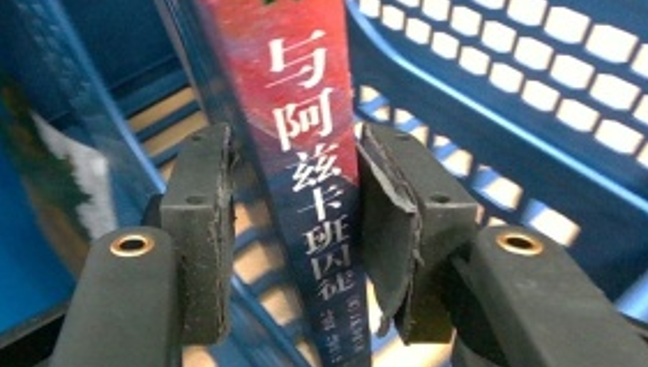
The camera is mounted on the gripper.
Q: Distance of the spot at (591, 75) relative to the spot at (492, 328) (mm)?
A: 170 mm
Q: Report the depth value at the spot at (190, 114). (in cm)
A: 27.5 cm
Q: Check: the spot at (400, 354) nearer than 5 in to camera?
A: no
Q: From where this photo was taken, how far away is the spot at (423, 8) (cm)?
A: 25.5 cm
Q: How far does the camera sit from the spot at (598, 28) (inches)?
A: 7.7 in
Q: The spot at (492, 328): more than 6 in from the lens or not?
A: no
